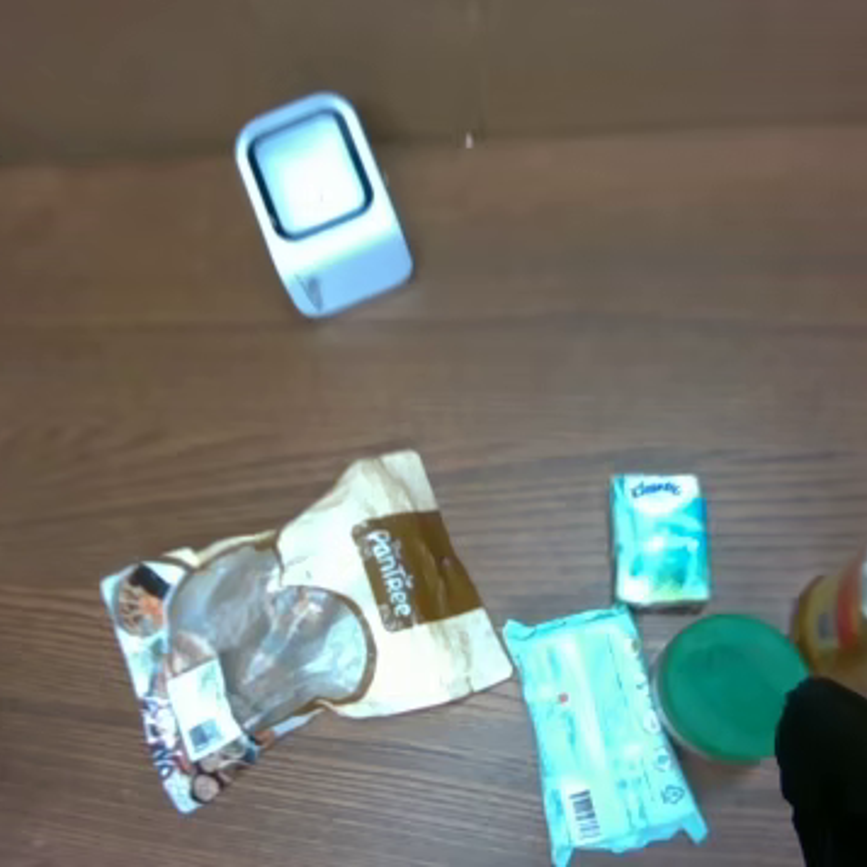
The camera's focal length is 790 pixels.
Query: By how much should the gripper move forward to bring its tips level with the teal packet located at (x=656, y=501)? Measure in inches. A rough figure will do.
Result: 13 inches.
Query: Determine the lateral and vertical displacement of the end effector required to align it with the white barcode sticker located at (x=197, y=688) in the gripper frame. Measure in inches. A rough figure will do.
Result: Left 5 inches, down 10 inches.
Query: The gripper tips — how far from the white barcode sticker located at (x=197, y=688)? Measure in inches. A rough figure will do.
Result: 16 inches.
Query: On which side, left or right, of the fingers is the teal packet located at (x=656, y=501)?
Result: Right.
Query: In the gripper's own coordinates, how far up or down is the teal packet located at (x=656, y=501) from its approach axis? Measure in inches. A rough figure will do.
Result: Down 6 inches.
